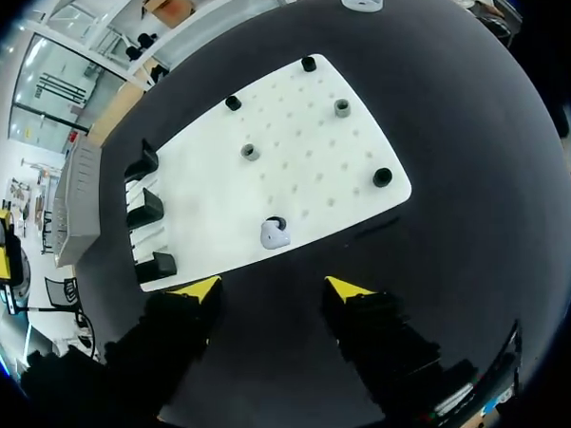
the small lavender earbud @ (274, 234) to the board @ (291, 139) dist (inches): 3.2
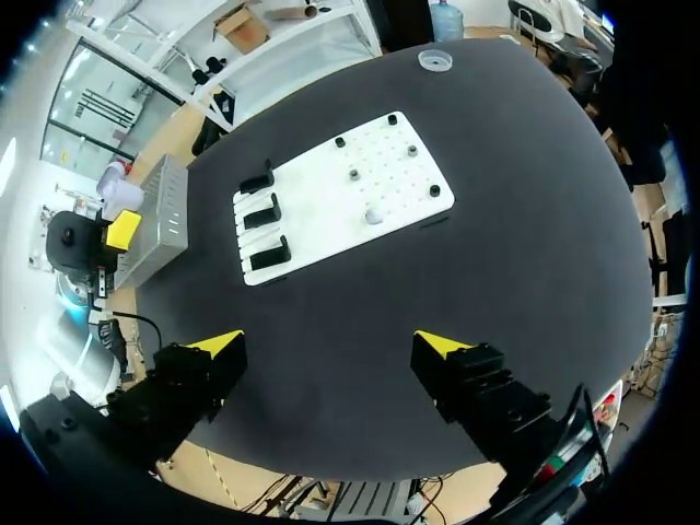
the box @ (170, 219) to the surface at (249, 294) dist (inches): 9.6
